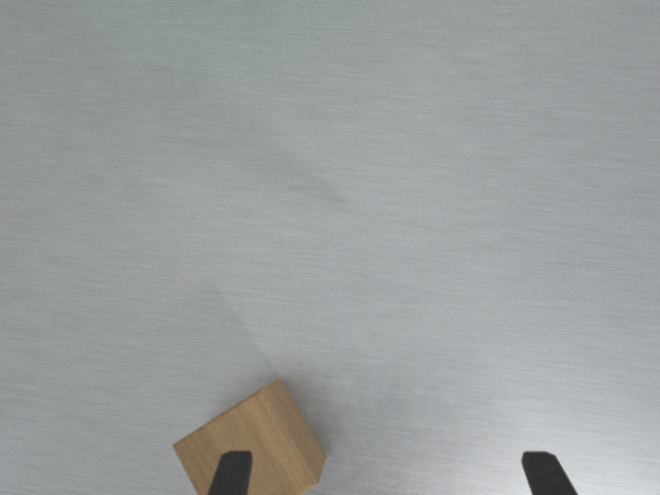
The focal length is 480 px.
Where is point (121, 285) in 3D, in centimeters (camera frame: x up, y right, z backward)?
(-1.5, -8.5, -19.4)

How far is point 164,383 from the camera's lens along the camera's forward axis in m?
0.186

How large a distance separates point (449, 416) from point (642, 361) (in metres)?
0.073

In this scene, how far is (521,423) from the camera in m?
0.173

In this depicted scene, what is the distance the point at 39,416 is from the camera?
0.616 ft

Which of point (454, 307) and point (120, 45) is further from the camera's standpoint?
point (120, 45)

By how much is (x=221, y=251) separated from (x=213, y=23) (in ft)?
0.335

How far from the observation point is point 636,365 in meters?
0.173

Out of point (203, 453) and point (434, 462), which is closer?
point (203, 453)

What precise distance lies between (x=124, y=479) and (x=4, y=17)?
0.690 feet

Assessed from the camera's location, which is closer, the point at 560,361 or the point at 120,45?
the point at 560,361

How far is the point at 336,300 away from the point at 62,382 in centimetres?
11.3

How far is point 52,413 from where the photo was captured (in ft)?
0.615

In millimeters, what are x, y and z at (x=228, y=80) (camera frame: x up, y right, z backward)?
(72, -44, -205)

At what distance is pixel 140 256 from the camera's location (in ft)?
0.641

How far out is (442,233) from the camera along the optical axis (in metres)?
0.187

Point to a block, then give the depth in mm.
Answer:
(268, 439), 147 mm

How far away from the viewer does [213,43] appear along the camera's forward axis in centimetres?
20.9
